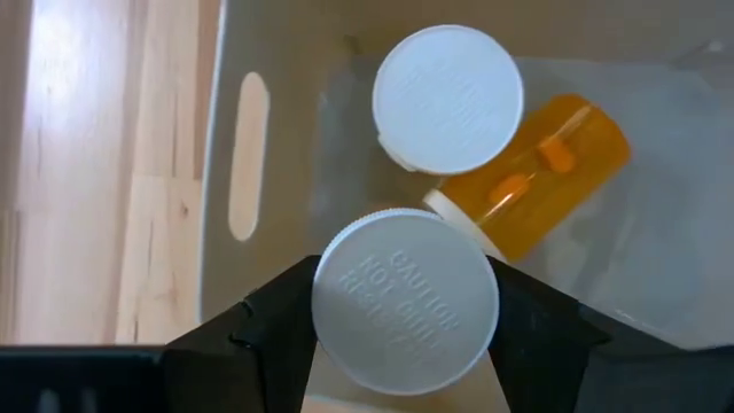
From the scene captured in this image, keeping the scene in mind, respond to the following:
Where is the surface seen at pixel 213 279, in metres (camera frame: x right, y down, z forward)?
(-0.050, 0.022, 0.119)

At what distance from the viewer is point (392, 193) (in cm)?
18.6

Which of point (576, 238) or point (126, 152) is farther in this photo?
point (126, 152)

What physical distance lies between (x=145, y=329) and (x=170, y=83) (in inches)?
5.52

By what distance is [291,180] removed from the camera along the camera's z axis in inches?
6.82

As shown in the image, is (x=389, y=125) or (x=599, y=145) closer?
(x=389, y=125)

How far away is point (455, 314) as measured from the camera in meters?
0.084

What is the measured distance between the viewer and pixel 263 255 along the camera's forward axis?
0.152 meters

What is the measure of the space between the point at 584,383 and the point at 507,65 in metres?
0.085

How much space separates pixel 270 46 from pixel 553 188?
117 mm

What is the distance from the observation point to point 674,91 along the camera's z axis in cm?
16.6

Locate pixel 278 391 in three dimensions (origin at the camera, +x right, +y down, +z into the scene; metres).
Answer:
(-0.017, 0.035, 0.071)

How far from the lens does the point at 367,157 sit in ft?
0.618

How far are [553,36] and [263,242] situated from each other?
0.496 ft

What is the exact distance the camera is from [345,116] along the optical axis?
0.623 feet

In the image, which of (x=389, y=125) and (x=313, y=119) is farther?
(x=313, y=119)

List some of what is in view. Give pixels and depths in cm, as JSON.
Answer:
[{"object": "medicine bottle", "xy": [539, 188], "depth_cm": 13.8}]

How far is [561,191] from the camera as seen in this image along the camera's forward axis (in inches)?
5.43
